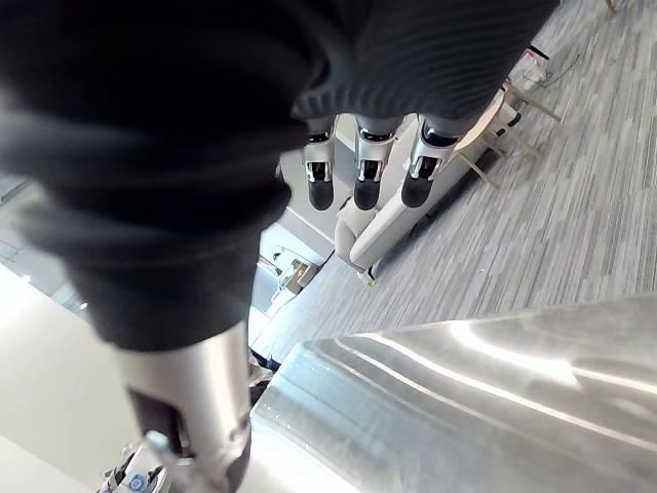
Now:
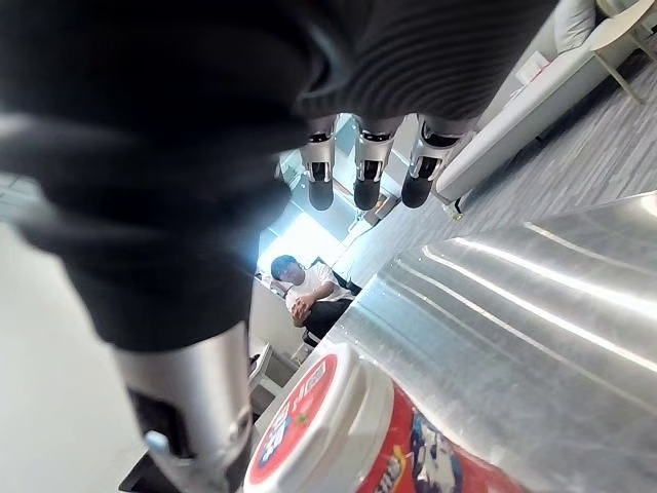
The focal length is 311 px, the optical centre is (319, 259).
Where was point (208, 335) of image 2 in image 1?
on the gripper
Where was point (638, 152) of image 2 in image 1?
[500, 227]
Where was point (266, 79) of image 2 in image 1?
on the gripper
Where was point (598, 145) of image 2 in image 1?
[471, 221]
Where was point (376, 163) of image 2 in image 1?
on the gripper
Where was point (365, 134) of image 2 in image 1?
on the gripper
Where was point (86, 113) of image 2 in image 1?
on the gripper
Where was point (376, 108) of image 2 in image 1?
on the gripper
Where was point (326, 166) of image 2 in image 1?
on the gripper
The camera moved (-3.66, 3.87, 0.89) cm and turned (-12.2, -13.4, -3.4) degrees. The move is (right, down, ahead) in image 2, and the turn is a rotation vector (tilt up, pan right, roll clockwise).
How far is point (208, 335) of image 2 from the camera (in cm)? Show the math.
Match in image 1: it moves with the camera, so can't triangulate
Depth by eye ≈ 6.9 cm
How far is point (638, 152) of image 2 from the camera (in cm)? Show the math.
Match in image 1: (500, 227)
Lens distortion: small
With the camera's turn undone = (500, 227) rotated by (12.2, 13.4, 3.4) degrees = (633, 160)
Disparity in y = 160 − 152 = 8 px, too small to triangulate
Depth by eye ≈ 131.9 cm
